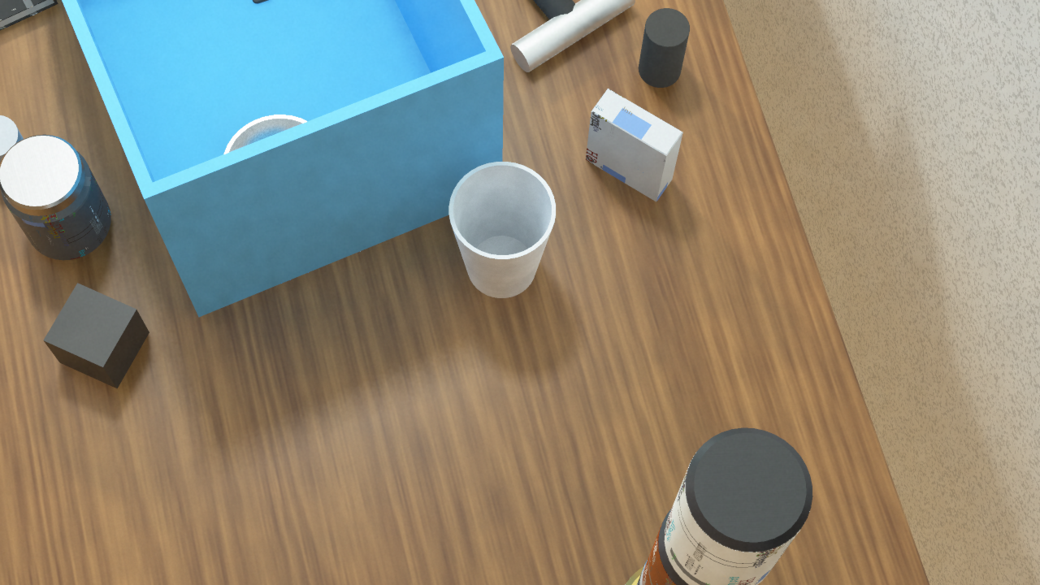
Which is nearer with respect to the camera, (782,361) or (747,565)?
(747,565)

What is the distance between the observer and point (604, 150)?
4.344ft

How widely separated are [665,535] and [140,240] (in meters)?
0.56

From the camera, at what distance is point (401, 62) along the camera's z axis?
1.39 meters

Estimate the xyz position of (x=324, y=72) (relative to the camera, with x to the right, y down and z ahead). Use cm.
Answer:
(-16.2, -18.2, 138.2)

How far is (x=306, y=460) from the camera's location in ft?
4.14

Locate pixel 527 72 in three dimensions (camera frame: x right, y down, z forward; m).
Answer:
(0.006, -0.183, 1.388)

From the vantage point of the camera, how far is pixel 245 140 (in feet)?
4.40

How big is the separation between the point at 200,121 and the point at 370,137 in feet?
0.84

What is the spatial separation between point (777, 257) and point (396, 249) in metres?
0.30

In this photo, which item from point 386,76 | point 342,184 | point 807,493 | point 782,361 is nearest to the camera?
point 807,493

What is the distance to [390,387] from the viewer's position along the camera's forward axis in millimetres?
1285

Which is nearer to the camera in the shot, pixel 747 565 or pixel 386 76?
pixel 747 565

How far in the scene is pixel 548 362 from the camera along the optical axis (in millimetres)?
1295

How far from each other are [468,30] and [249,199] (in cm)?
19.4

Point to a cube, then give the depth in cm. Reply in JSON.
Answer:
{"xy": [97, 335], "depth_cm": 124.4}

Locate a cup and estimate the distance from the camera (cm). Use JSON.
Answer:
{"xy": [502, 226], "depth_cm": 131.6}

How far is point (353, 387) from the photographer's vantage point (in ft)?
4.22

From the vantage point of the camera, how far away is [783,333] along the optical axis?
1307 millimetres
